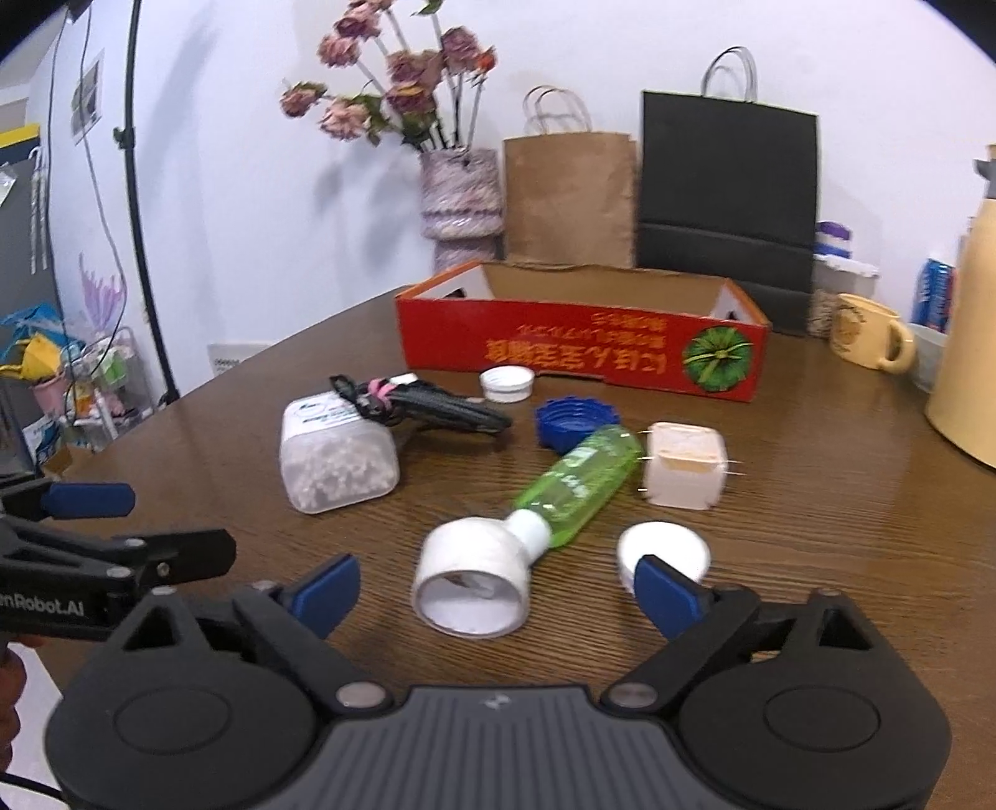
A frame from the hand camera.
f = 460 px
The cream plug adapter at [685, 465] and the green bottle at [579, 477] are 5.8 cm apart.
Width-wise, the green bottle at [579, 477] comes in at 3.3 cm.
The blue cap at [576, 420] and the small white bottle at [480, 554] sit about 16.2 cm from each other.
